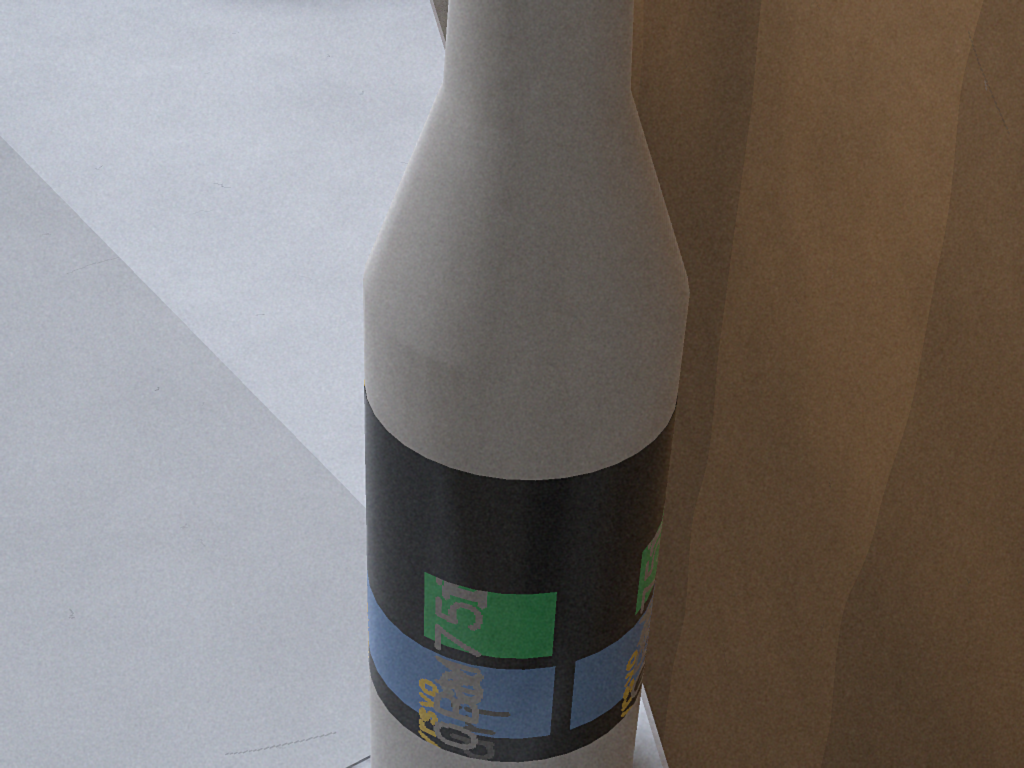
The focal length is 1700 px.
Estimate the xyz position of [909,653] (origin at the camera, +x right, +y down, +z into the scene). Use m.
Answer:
(0.140, 0.095, 0.600)

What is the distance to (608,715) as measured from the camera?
352 mm

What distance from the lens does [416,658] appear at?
33.9cm

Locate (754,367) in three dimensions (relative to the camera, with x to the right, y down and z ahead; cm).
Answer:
(10.8, -0.7, 75.9)

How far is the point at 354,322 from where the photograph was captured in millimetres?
543

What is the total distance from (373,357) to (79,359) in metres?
0.236

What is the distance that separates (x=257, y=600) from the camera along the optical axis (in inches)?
17.30

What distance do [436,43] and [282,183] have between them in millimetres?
129

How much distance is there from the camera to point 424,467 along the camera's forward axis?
309 mm

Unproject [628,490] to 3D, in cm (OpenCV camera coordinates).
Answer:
(2.1, 2.0, 31.5)

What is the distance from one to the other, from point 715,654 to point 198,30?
0.395 m

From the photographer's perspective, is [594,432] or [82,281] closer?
[594,432]

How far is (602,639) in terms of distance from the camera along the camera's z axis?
335mm

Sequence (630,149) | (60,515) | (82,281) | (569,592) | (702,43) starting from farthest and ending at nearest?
(702,43)
(82,281)
(60,515)
(569,592)
(630,149)

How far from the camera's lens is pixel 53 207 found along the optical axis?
0.590m

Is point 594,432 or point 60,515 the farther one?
point 60,515

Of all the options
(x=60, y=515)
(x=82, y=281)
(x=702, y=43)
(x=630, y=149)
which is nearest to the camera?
(x=630, y=149)

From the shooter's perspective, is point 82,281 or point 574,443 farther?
point 82,281

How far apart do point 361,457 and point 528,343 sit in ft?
0.683

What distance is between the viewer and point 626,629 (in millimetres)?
340

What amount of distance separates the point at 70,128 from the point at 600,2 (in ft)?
1.350

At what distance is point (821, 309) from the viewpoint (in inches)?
26.24

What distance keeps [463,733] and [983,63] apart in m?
0.279
